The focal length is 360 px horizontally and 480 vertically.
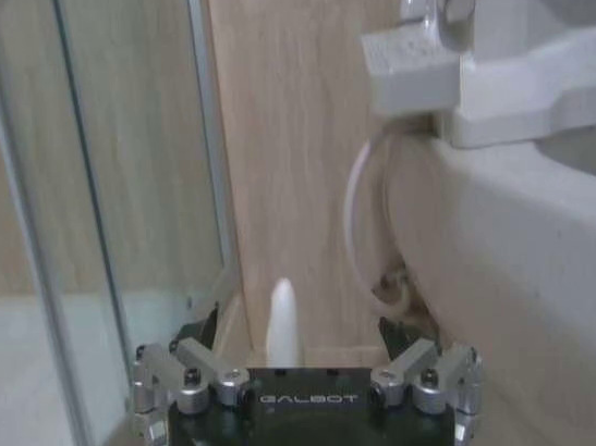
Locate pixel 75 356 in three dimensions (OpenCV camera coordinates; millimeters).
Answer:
(-285, 128, 448)

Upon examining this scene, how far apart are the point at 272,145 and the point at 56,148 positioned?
415 millimetres

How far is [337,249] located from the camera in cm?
76.5

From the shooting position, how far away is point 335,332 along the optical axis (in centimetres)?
80.6

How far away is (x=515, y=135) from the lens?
31.4 centimetres

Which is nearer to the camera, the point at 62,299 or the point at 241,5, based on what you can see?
the point at 62,299

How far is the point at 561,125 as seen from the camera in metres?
0.314

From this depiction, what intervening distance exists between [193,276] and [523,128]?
64.9 centimetres

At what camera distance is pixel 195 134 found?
0.756 meters

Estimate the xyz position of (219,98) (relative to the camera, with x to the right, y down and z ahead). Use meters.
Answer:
(-0.168, -0.200, 0.754)

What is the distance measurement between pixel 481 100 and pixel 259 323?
1.994 feet

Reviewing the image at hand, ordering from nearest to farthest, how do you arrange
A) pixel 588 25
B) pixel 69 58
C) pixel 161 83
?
1. pixel 588 25
2. pixel 69 58
3. pixel 161 83

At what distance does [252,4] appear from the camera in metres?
0.718

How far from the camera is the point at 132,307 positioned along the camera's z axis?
0.591m

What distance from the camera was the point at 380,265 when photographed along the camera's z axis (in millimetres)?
767

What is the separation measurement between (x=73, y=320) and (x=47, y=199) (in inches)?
4.90

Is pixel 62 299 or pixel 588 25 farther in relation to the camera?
pixel 62 299

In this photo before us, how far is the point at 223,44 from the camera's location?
73.7 centimetres

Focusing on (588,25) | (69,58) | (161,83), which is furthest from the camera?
(161,83)

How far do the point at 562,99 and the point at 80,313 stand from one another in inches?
22.26

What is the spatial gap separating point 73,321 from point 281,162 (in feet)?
1.437

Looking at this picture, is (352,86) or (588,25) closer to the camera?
(588,25)

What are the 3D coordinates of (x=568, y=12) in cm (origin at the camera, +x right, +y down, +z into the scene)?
(25.0, -14.7, 33.4)
